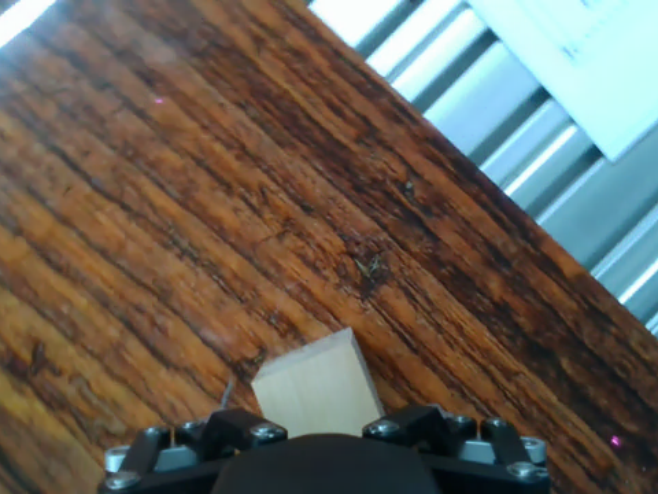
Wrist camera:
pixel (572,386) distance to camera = 315 millimetres
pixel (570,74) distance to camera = 318 millimetres
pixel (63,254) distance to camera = 313 millimetres
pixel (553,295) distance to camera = 316 millimetres
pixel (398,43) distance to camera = 318 millimetres
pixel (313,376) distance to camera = 269 millimetres
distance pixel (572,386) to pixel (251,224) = 183 millimetres
